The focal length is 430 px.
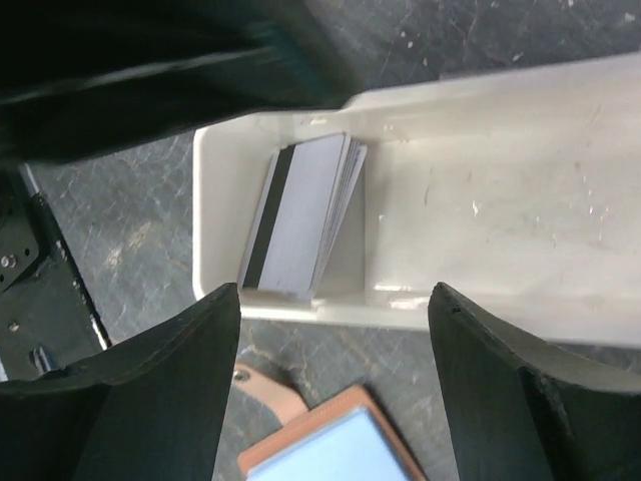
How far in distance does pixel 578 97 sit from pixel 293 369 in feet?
0.686

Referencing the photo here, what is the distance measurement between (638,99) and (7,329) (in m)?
0.466

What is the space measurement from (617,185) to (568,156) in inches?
0.98

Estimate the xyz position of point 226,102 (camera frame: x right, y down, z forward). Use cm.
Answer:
(-2.1, -3.1, 9.9)

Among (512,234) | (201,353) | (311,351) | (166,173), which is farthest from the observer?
(166,173)

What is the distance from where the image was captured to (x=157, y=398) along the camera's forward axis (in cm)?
8.2

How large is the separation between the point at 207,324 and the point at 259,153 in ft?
0.502

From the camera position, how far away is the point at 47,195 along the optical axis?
0.361 meters

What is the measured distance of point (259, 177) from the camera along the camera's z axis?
24.9cm

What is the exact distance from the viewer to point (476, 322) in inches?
4.05

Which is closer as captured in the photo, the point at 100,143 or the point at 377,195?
the point at 100,143

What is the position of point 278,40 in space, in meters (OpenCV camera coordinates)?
(-0.008, -0.038, 0.084)

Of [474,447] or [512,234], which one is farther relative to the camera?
[512,234]

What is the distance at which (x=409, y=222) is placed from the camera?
231 mm

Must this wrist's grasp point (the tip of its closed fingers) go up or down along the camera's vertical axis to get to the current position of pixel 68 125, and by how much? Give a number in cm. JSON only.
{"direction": "up", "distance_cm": 3.9}

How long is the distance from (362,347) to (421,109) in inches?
5.14

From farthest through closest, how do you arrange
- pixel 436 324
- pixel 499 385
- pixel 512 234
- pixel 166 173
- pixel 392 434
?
1. pixel 166 173
2. pixel 392 434
3. pixel 512 234
4. pixel 436 324
5. pixel 499 385

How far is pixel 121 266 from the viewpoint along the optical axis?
0.324 meters

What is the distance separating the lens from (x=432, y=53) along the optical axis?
226 mm

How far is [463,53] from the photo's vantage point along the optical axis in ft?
0.721

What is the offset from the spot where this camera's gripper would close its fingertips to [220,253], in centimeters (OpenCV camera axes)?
(-5.6, -1.1, 7.8)

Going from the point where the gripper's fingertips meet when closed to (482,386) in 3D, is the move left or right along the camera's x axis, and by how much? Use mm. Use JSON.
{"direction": "right", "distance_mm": 30}

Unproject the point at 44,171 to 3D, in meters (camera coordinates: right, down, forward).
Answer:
(-0.226, -0.056, 0.363)

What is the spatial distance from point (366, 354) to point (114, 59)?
199mm

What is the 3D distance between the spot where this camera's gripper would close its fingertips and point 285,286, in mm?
66

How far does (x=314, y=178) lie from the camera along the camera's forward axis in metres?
0.228

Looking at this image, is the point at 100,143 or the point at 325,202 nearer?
the point at 100,143
